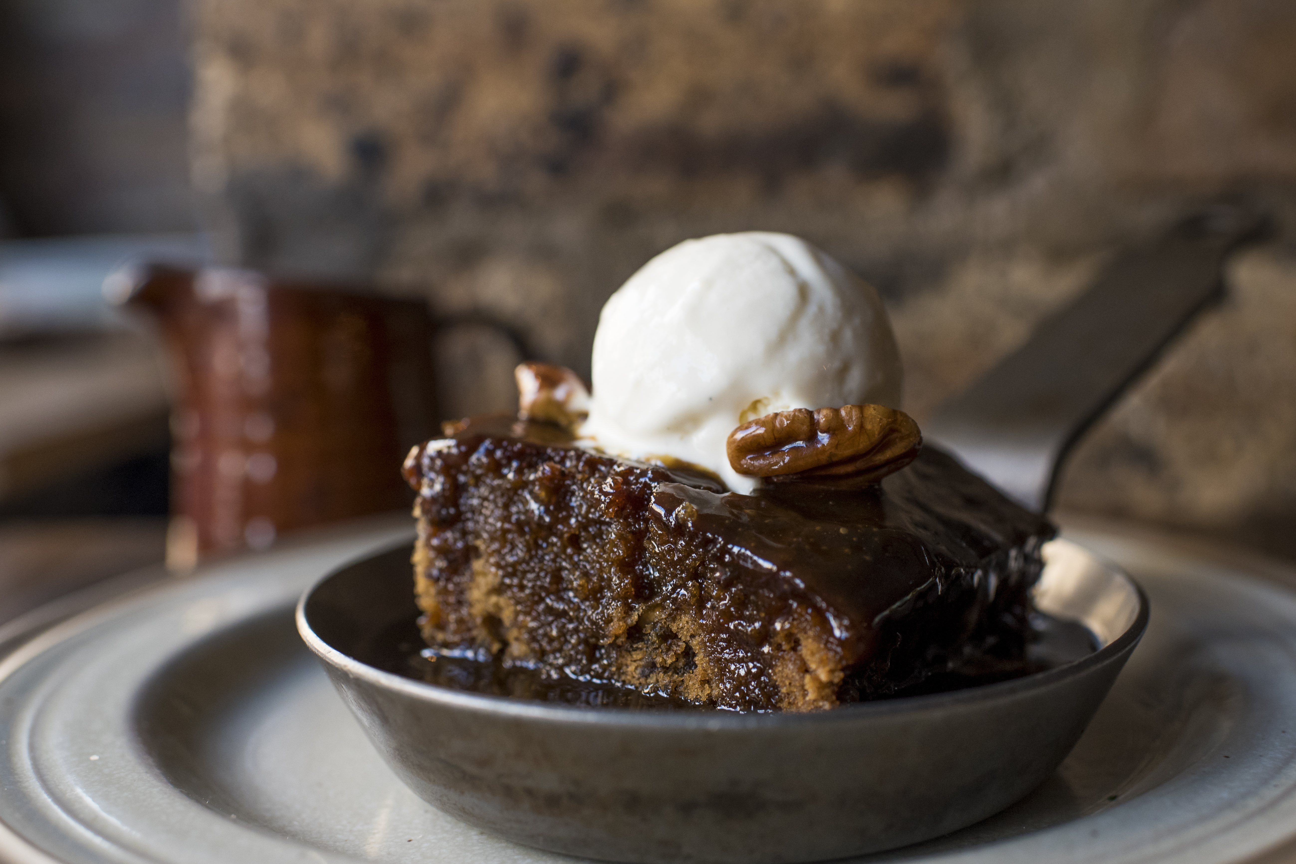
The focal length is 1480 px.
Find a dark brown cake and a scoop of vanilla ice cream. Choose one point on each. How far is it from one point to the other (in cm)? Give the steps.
Dark brown cake: at (716, 573), depth ≈ 21.8 cm
Scoop of vanilla ice cream: at (732, 346), depth ≈ 24.4 cm
Difference in the image plane ≈ 3.5 cm
Depth difference = 24.4 − 21.8 = 2.6 cm
Total distance = √(difference in the image plane² + depth difference²) = √(3.5² + 2.6²) = 4.4 cm
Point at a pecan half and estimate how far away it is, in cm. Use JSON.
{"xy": [826, 444], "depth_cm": 22.7}
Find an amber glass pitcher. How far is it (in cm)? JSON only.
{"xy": [283, 400], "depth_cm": 36.5}
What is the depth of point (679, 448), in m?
0.245
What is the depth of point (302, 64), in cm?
44.8
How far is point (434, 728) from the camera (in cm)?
19.8
